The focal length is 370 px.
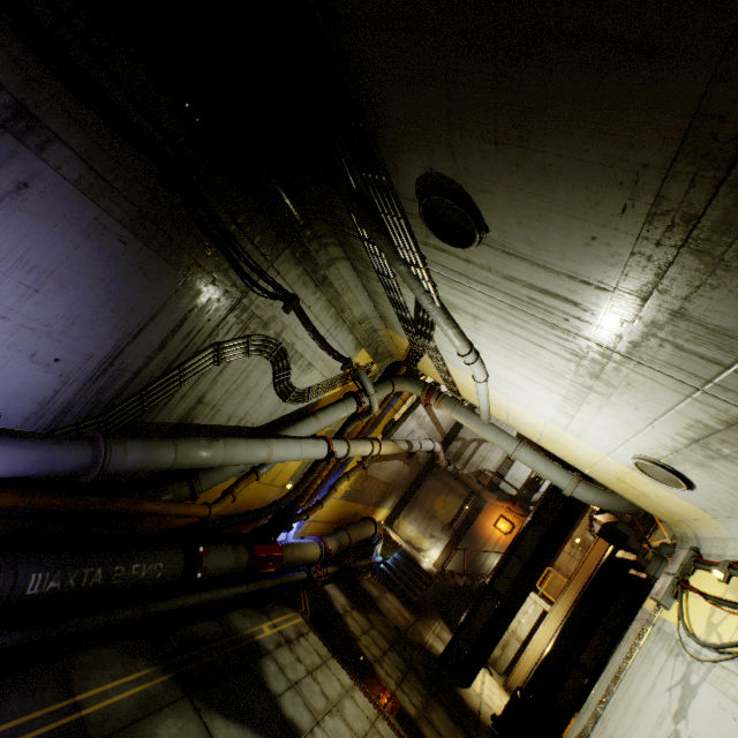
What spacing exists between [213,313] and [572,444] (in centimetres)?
750

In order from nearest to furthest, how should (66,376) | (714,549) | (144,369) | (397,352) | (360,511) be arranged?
(66,376), (144,369), (714,549), (397,352), (360,511)

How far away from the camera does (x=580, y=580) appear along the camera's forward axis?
51.1 ft

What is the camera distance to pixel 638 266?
9.91 ft

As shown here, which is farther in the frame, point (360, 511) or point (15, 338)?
point (360, 511)

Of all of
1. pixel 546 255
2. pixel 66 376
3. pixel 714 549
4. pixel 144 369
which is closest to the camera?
pixel 546 255

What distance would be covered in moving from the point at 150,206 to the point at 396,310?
4546mm

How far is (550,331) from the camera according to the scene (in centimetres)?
468

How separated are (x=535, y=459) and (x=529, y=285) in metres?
6.82

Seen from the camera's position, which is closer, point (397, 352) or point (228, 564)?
point (228, 564)

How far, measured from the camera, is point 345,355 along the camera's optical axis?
9.66m

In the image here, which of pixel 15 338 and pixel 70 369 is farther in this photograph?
pixel 70 369

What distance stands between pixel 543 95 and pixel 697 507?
727 centimetres

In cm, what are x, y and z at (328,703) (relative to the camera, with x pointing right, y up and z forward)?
(-82, -670, 738)

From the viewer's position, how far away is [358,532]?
47.8 ft

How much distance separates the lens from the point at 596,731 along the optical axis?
252 inches

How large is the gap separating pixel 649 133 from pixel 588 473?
8.43 meters

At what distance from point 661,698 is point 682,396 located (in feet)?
15.8

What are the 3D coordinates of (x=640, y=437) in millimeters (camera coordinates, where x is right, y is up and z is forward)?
(4053, -1024, 5508)

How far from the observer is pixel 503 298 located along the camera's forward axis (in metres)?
4.75

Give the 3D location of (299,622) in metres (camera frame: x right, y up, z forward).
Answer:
(-1.73, -6.28, 9.16)

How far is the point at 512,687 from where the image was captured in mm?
14922

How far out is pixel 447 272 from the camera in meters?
5.14
